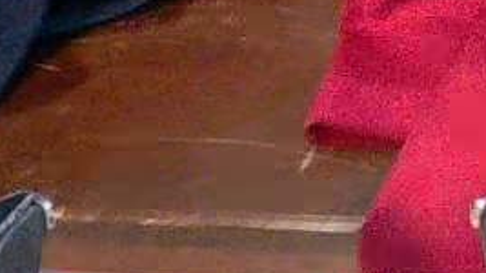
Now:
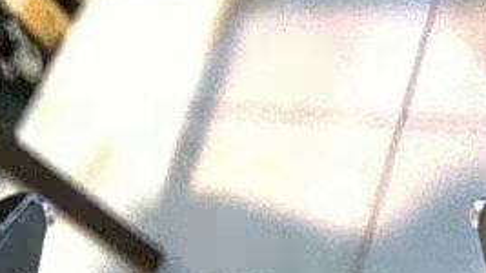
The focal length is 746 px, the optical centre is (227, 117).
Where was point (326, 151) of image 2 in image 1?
out of view
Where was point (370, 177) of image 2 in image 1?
out of view
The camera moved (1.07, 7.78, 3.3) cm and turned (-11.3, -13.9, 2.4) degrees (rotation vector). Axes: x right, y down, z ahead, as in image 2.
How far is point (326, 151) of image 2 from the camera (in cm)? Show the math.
In image 1: out of view, so can't triangulate
Estimated depth ≈ 101.1 cm
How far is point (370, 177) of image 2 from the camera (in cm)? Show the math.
In image 1: out of view, so can't triangulate
Estimated depth ≈ 95.7 cm
